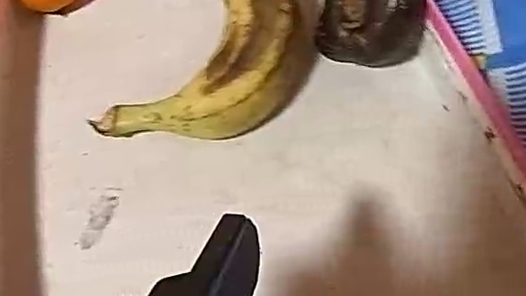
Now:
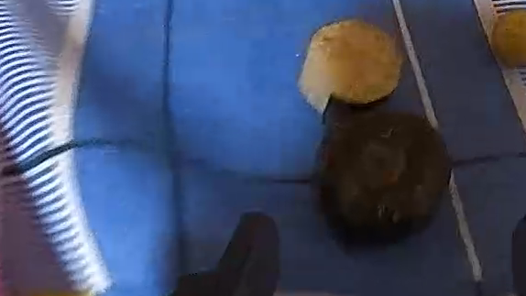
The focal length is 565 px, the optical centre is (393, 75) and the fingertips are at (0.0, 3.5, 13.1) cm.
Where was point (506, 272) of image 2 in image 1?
out of view
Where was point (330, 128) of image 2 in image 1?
out of view
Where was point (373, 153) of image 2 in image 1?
out of view
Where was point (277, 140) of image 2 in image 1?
out of view
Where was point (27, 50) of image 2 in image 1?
out of view
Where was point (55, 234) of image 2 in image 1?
[458, 20]
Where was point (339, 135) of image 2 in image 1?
out of view
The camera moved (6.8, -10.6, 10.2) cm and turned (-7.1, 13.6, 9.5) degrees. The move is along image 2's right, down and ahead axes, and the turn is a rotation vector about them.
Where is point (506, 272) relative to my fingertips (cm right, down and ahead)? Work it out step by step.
Match in image 1: out of view, so can't triangulate
Estimated depth ~ 17.6 cm
Right of the camera ~ 3.7 cm
Down from the camera ~ 6.5 cm
From the fingertips = (right, down, depth) - fingertips = (3.7, 6.5, 17.6) - (0.0, 3.5, 13.1) = (3.7, 3.0, 4.5) cm
Between the fingers? no
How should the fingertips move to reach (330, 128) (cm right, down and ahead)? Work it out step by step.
Match in image 1: out of view, so can't triangulate
Estimated depth ~ 18.1 cm
Right of the camera = (x - centre x) * depth / focal length = (330 - 393) * 18.1 / 565 = -2.0 cm
Down from the camera = (y - centre y) * depth / focal length = (128 - 75) * 18.1 / 565 = 1.7 cm
From the fingertips = (right, down, depth) - fingertips = (-2.0, 1.7, 18.1) - (0.0, 3.5, 13.1) = (-2.0, -1.8, 5.0) cm
Between the fingers? no
